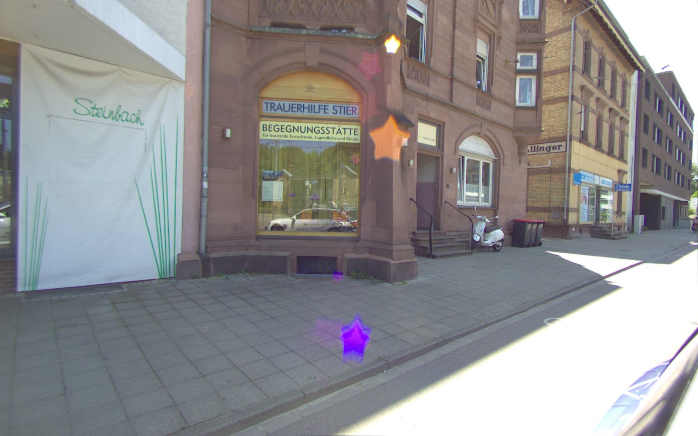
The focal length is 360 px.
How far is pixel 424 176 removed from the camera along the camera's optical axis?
1189 cm

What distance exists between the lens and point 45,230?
508 cm

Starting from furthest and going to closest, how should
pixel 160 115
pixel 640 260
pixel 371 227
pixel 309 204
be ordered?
pixel 640 260 > pixel 309 204 > pixel 371 227 > pixel 160 115

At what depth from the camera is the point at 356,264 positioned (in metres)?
7.05

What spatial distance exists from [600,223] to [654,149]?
18.3 meters

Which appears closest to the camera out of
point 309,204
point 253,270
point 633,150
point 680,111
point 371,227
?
point 253,270

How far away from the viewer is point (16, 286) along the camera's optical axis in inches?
194

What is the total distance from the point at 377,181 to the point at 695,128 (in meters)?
70.0

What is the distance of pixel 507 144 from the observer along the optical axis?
1418 centimetres

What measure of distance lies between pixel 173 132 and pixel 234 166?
1.19m

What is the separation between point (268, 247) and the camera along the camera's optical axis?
23.1 ft

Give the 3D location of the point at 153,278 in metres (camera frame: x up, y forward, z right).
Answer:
(-1.02, 5.97, -3.15)

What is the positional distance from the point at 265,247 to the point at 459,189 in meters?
7.99

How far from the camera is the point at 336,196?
772 centimetres

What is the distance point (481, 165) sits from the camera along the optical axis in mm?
13471

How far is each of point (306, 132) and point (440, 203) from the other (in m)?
5.70

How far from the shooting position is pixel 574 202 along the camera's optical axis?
64.6ft

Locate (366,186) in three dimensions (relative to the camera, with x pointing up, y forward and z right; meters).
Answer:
(0.52, 7.29, 0.44)

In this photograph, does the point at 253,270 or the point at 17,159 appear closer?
the point at 17,159

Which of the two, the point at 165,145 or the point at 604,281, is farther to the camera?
the point at 604,281

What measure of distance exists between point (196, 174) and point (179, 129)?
0.78 meters

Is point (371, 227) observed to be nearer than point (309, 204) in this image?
Yes

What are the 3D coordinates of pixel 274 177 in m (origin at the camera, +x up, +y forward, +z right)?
(0.72, 7.36, -1.42)
